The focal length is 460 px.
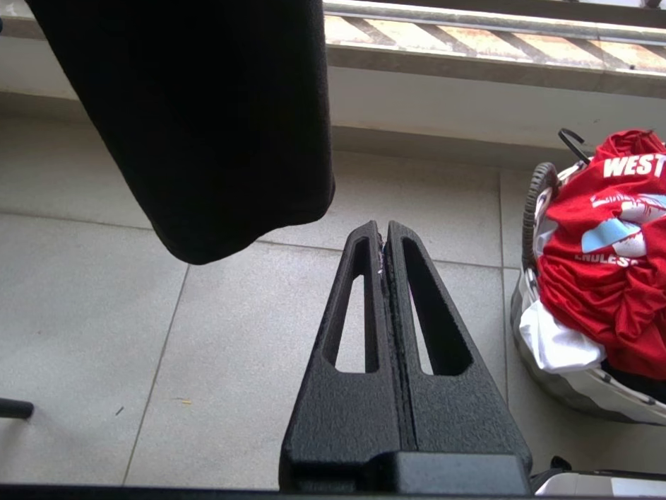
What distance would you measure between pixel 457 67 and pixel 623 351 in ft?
1.660

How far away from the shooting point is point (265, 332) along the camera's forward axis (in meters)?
0.817

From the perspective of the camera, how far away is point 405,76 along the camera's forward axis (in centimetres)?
78.2

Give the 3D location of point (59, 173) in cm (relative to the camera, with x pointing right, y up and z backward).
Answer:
(-58.2, 16.2, -97.2)

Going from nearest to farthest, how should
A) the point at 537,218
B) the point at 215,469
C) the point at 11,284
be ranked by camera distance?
the point at 537,218 < the point at 215,469 < the point at 11,284

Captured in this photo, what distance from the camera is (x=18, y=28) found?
31.40 inches

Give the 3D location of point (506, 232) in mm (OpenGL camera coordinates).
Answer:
(345, 35, -908)

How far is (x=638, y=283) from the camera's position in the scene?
16.72 inches

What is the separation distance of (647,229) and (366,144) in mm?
607

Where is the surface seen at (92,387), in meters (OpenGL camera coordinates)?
(-0.410, -0.233, -0.773)

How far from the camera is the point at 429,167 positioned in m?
0.972

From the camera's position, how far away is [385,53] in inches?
29.26

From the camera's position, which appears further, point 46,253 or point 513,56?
point 46,253

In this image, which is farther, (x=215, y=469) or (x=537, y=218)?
(x=215, y=469)

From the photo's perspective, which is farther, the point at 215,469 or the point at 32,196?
the point at 32,196

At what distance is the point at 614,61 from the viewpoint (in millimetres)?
723

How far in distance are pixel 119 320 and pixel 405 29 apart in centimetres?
71.3

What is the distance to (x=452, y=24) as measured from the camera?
29.91 inches

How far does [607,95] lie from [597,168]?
0.335m

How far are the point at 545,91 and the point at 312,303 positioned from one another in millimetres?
546

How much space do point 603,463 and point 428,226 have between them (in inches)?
19.83

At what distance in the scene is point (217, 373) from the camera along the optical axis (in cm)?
78.3

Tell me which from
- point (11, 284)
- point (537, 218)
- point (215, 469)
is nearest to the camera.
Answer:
point (537, 218)
